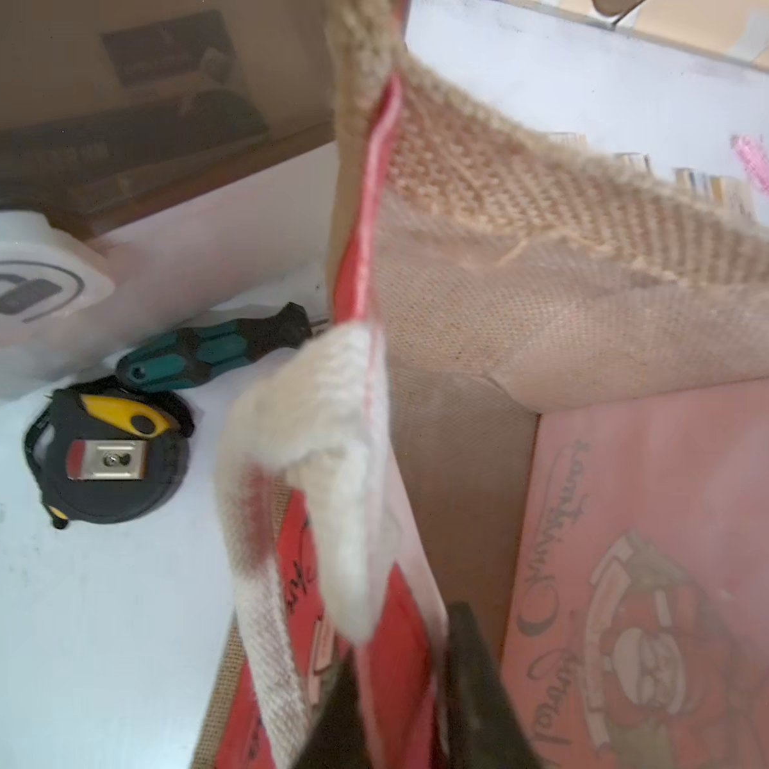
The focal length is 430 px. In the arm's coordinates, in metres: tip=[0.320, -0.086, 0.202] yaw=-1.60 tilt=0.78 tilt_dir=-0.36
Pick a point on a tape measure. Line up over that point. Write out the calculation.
Tape measure: at (111, 466)
Going straight down, the gripper lands at: (331, 550)
Gap right in the picture ≈ -0.115 m
Gap up in the picture ≈ 0.045 m
Picture right, in the arm's axes = (cos(yaw), sin(yaw)) = (cos(-1.60), sin(-1.60)) = (-0.029, -1.000)
Picture up, in the arm's axes = (-sin(yaw), cos(yaw)) = (1.000, -0.029)
Move = gap right × picture right + gap up × picture up = -0.115 × (-0.029, -1.000) + 0.045 × (1.000, -0.029) = (0.048, 0.114) m
Target = tip + move = (0.320, -0.086) + (0.048, 0.114) = (0.368, 0.028) m
Length of the move = √(0.048² + 0.114²) = 0.124 m
Lined up before the move (within 0.02 m)? 0.124 ≥ 0.02, so no
